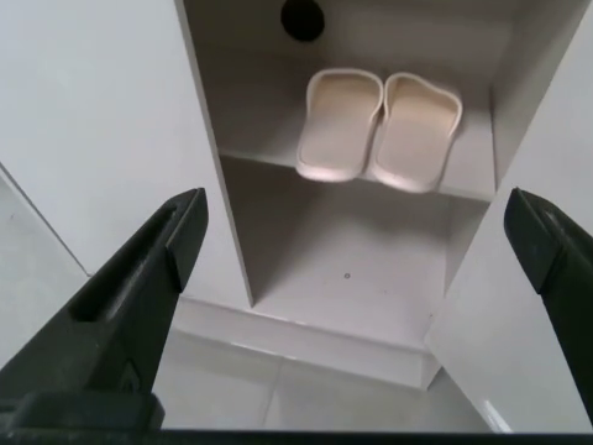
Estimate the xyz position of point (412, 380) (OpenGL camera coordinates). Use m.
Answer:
(0.177, -0.242, -0.603)

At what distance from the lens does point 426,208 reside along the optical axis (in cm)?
62.9

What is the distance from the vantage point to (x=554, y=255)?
0.097 meters

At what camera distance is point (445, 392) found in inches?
23.88

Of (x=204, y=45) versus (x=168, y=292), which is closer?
(x=168, y=292)

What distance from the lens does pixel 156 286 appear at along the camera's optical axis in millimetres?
99

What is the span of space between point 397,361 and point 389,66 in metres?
0.440

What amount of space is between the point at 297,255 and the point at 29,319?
0.500 metres

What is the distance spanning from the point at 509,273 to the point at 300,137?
0.241 metres

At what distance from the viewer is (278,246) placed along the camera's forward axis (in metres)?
0.611

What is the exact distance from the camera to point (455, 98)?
401 millimetres

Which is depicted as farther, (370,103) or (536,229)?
(370,103)

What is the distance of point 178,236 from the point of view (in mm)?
111

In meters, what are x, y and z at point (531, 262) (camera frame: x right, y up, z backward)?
(0.067, -0.011, -0.109)

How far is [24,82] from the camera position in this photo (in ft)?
1.192

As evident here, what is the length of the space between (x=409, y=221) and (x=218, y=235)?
1.024ft

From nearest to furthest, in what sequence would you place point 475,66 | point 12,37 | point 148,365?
point 148,365, point 12,37, point 475,66

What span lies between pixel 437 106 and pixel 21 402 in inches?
16.78

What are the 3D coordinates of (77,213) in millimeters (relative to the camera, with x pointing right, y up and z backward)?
(-258, 11, -498)

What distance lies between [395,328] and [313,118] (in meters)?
0.288

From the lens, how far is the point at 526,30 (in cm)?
36.8

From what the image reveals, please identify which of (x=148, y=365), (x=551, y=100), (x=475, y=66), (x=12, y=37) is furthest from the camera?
(x=475, y=66)

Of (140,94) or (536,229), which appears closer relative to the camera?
(536,229)
